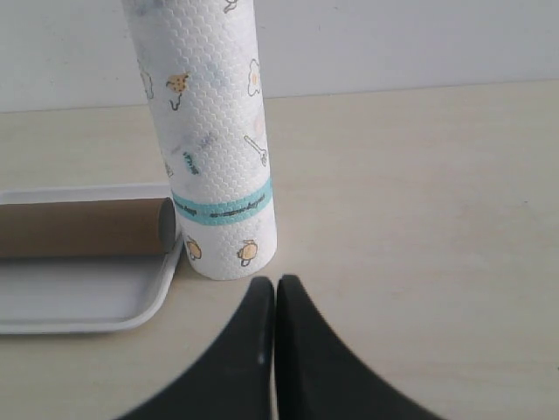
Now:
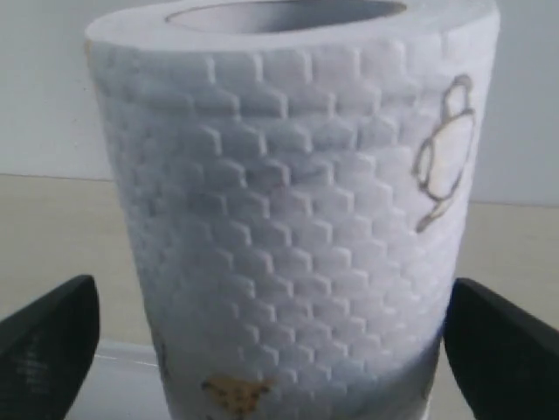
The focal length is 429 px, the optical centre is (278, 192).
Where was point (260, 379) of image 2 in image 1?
[185, 72]
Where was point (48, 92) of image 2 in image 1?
[22, 37]
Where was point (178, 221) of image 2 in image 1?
[151, 12]
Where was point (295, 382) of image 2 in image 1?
[196, 72]
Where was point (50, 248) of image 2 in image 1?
[46, 151]
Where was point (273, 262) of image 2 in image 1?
[181, 21]
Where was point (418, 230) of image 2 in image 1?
[224, 11]
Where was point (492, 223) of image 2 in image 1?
[361, 103]
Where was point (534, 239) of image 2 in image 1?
[385, 108]
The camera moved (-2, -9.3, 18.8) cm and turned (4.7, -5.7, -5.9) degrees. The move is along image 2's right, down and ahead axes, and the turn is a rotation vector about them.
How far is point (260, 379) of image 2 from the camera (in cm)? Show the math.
Match in image 1: (185, 72)
Lens distortion: small
Without the rotation = (185, 72) rotated by (-4.7, 5.7, 5.9) degrees = (241, 104)
Disparity in y = 104 - 379 = -275 px
Pixels from centre = 104 - 192 = -88 px
Depth = (focal length × move down - pixels from centre × move ahead) / disparity = (429 × (-9.3) - (-88) × 18.8) / (-275) = (-3989.7 - (-1654.4)) / (-275) = -2335.3 / (-275) = 8.5 cm
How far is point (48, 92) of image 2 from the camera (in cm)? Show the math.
Match in image 1: (22, 37)
Lens distortion: small
Without the rotation = (22, 37) rotated by (-4.7, 5.7, 5.9) degrees = (97, 61)
Disparity in x = 97 - 48 = 49 px
Pixels from centre = 97 - 278 = -181 px
Depth = (focal length × move right - pixels from centre × move ahead) / disparity = (429 × (-2) - (-181) × 18.8) / 49 = (-858 - (-3402.8)) / 49 = 2544.8 / 49 = 51.9 cm
